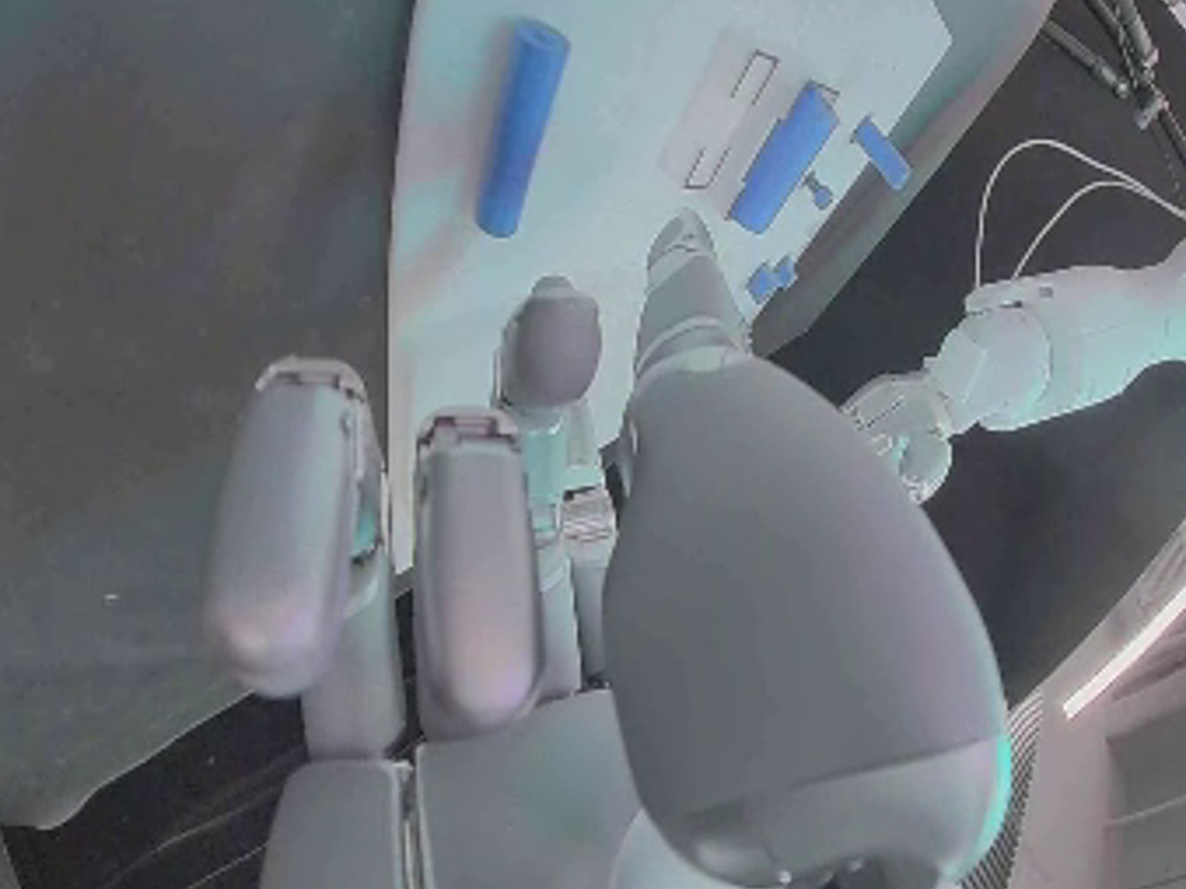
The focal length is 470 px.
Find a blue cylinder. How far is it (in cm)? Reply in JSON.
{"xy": [537, 57], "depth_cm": 9.5}
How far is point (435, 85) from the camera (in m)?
0.096
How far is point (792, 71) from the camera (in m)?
0.192
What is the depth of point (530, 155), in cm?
11.4
